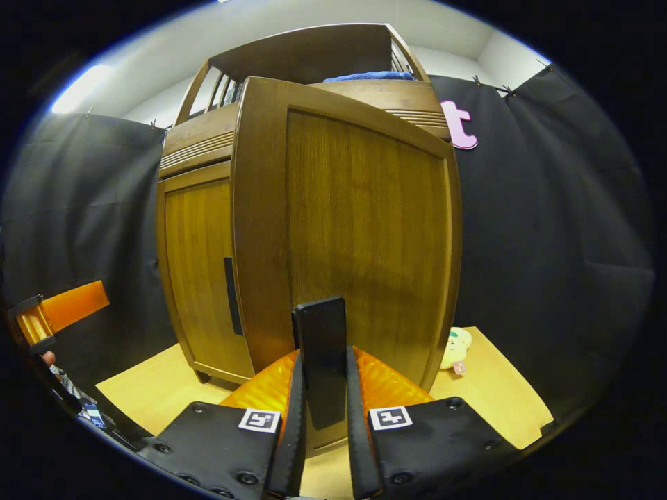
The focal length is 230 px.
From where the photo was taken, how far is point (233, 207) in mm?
117

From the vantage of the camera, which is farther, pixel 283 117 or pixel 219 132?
pixel 219 132

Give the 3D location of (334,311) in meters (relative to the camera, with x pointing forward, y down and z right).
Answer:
(0.137, 0.044, 0.001)

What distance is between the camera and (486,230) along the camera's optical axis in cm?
77.0

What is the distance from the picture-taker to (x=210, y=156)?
1.069ft

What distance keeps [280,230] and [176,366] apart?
722mm

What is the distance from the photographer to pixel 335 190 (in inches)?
6.36

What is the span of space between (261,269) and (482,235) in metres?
0.933

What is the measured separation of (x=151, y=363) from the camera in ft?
1.473

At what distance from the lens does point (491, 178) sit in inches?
28.95

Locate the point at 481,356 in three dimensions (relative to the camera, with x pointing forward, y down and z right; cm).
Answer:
(55.6, 40.9, 51.7)

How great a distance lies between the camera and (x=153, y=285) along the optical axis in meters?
0.926

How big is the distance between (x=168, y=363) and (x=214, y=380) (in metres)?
0.204

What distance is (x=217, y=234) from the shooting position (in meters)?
0.343

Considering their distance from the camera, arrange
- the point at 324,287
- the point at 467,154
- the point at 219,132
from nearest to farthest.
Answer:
the point at 324,287, the point at 219,132, the point at 467,154

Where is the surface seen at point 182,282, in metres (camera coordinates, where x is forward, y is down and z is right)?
(0.374, 0.074, -0.308)

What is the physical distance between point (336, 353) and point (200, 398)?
541 mm

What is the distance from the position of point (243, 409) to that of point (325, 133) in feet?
0.658

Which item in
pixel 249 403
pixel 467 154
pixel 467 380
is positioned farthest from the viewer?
pixel 467 154

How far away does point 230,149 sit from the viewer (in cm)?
31.9

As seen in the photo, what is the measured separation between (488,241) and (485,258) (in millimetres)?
84

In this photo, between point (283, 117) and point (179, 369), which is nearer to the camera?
point (283, 117)

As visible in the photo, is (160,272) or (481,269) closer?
(160,272)
